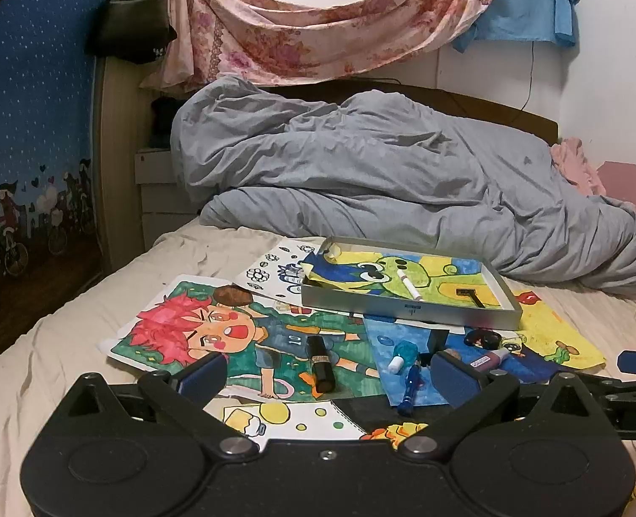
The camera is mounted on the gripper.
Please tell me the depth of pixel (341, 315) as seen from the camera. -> Approximately 460mm
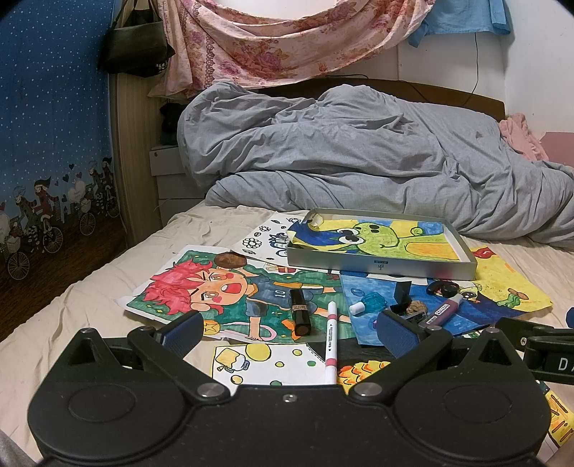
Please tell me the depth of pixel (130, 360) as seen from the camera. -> Approximately 79mm
